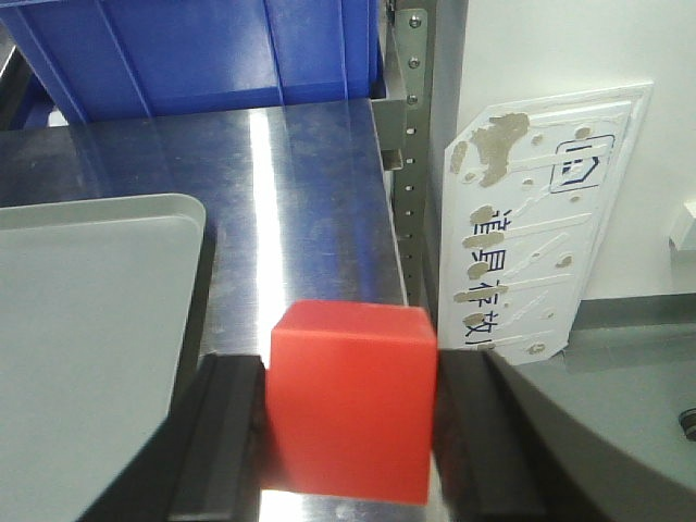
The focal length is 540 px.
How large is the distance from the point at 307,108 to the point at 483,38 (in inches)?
12.24

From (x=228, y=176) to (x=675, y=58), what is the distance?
66.5 centimetres

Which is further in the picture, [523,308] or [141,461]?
[523,308]

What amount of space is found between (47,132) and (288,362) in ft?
1.694

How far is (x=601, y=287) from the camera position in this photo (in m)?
1.096

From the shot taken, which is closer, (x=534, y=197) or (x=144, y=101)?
(x=144, y=101)

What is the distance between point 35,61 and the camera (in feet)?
1.603

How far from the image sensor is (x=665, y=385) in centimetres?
116.6

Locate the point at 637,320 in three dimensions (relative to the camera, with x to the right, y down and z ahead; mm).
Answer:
(649, 172, 1220)

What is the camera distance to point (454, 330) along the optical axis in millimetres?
1087

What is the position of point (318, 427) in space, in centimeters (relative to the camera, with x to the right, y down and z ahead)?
(-0.6, 3.5, 10.2)

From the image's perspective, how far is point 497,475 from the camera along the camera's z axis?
0.080m

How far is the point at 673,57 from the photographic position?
75.3 cm

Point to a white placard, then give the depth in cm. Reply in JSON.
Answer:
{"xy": [539, 218], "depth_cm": 91.9}

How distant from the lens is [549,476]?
2.95 inches

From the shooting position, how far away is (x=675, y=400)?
1.141m

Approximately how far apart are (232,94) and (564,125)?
0.517 m

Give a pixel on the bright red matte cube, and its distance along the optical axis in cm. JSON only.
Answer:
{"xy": [350, 396], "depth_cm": 10.1}

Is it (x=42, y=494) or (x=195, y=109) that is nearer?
(x=42, y=494)
